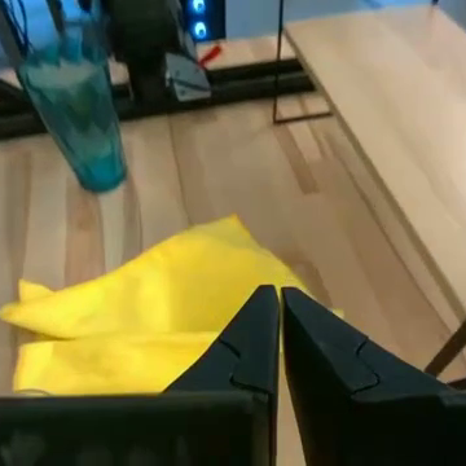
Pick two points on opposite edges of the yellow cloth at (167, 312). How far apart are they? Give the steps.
Physical span ≈ 26.3 cm
Endpoints: (19, 359), (291, 273)
Span in pixels = √((291 − 19)² + (359 − 273)²) = 285 px
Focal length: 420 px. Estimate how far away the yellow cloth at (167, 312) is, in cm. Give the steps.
Distance from the camera = focal length × physical span / span in pixels = 420 × 26.3 / 285 = 38.8 cm
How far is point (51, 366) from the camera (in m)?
0.366
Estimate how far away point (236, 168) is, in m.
0.549
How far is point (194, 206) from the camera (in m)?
0.509
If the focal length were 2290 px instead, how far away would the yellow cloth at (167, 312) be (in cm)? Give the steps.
Distance from the camera = focal length × physical span / span in pixels = 2290 × 26.3 / 285 = 211.3 cm
